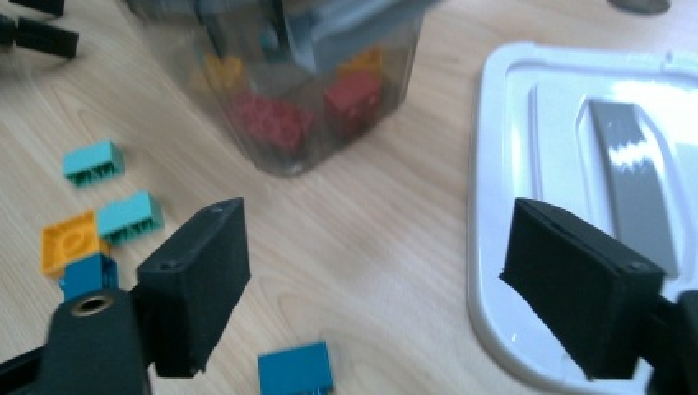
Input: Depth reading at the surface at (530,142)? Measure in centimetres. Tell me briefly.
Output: The camera is 22.9 cm from the surface at (530,142).
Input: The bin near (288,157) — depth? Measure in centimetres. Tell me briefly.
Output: 21.1 cm, roughly.
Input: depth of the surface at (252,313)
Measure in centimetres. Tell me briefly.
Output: Somewhere near 18.8 cm.
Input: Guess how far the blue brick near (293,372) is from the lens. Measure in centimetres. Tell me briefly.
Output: That's 15.9 cm.
